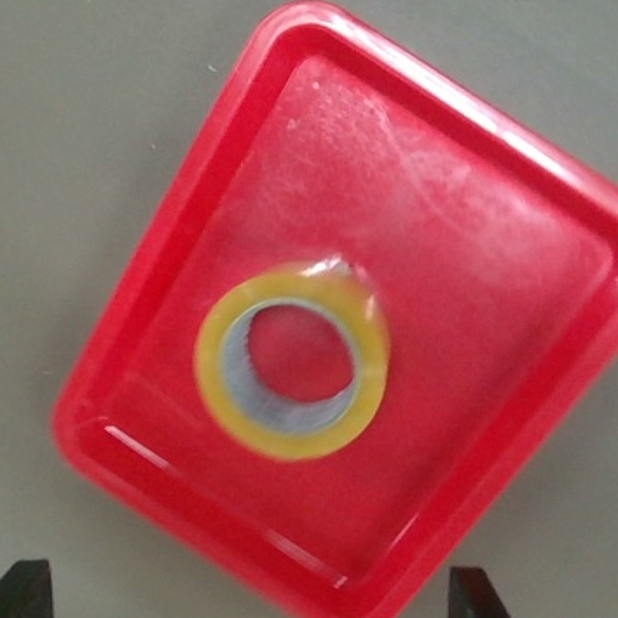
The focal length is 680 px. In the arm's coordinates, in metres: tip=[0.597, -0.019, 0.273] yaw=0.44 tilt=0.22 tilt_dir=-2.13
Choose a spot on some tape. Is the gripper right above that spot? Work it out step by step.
Tape: at (283, 428)
Where the gripper would land: (351, 349)
Offset right in the picture ≈ -0.041 m
Offset up in the picture ≈ -0.052 m
Picture right, in the arm's axes = (cos(yaw), sin(yaw)) = (cos(0.44), sin(0.44)) = (0.905, 0.426)
Picture up, in the arm's axes = (-sin(yaw), cos(yaw)) = (-0.426, 0.905)
Move = offset right × picture right + offset up × picture up = -0.041 × (0.905, 0.426) + (-0.052) × (-0.426, 0.905) = (-0.015, -0.065) m
Target = tip + move = (0.597, -0.019) + (-0.015, -0.065) = (0.582, -0.084) m
Length of the move = √((-0.015)² + (-0.065)²) = 0.067 m
Lined up (within 0.02 m)? 0.067 ≥ 0.02, so no
